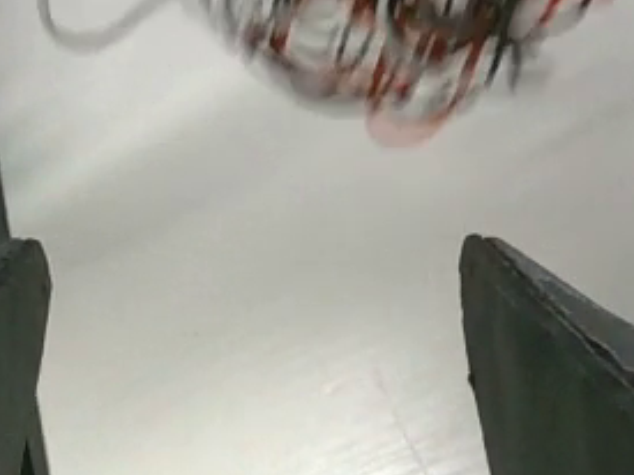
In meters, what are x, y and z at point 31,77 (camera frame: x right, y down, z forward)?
(-0.122, -0.068, 0.414)

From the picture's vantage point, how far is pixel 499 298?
0.128 m

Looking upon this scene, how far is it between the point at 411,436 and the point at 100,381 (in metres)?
0.114

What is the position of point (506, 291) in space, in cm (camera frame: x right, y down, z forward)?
(2.3, 0.6, 12.4)

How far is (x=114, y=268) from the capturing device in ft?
1.175

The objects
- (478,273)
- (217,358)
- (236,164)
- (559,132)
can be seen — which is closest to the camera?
(478,273)

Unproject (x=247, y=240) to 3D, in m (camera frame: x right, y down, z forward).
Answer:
(-0.024, 0.001, 0.337)

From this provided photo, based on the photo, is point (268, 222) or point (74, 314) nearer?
point (268, 222)

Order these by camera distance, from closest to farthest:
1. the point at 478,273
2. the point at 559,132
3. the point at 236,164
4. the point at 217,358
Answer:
the point at 478,273 → the point at 559,132 → the point at 217,358 → the point at 236,164

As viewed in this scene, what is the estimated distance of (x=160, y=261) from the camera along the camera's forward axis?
13.78 inches

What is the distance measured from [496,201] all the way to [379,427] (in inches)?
2.95

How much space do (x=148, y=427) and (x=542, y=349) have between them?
0.238 metres

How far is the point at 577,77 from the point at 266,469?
0.495 ft

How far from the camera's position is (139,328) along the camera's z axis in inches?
13.55

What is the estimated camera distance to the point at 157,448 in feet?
1.066

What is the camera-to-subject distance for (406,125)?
1.065 feet

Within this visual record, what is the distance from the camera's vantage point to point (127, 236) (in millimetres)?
360

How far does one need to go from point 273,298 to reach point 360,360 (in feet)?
0.125

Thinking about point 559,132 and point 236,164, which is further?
point 236,164

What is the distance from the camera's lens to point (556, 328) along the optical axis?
0.350 feet

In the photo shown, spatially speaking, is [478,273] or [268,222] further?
[268,222]

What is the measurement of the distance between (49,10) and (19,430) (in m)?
0.325

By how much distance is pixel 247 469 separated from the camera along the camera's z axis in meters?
0.308
